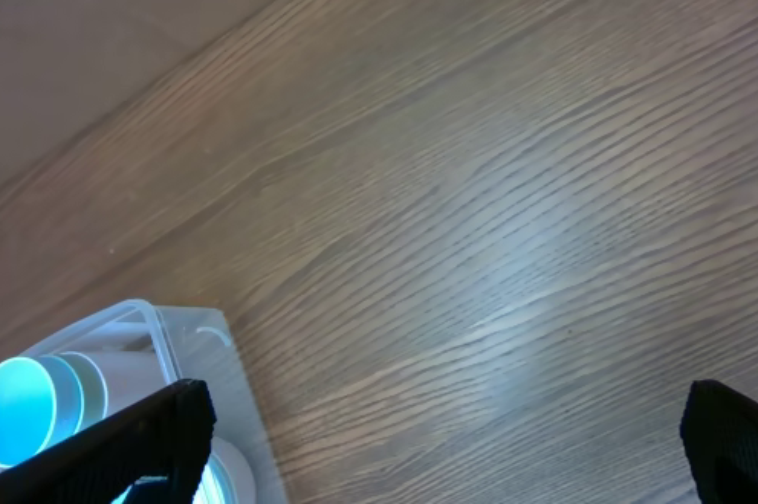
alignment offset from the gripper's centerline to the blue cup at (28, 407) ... 30.5 cm to the left, 20.0 cm down.
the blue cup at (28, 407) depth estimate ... 36.2 cm.
